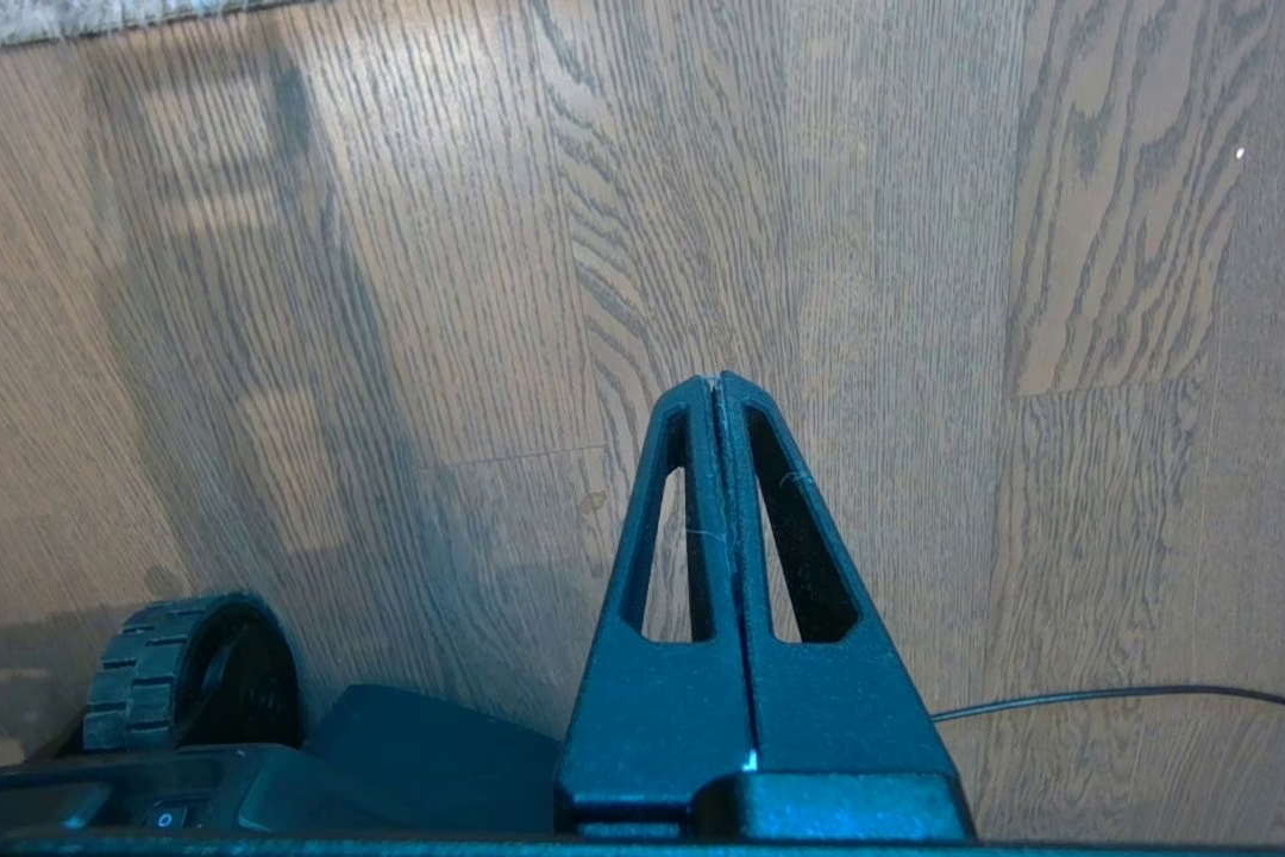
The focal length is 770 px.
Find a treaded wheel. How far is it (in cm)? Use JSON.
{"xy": [196, 652], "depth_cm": 46.3}
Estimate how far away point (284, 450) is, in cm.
50.2
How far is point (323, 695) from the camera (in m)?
0.586
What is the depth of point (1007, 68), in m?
0.400
